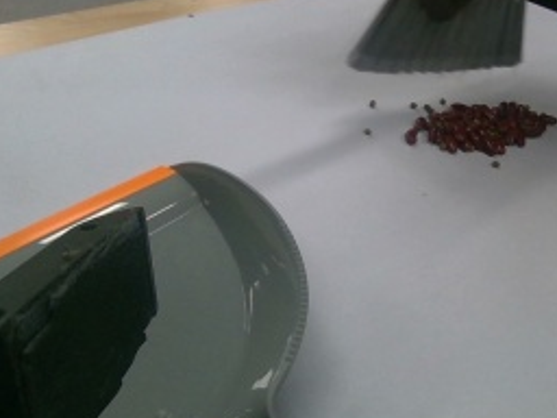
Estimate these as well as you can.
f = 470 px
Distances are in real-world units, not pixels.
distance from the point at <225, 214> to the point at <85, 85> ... 17 centimeters
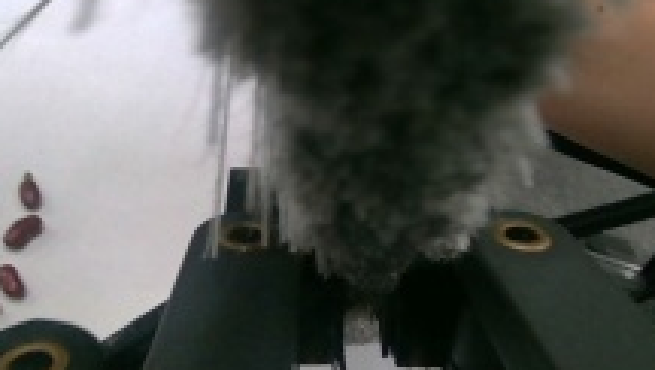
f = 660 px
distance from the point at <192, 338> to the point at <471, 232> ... 3 centimeters
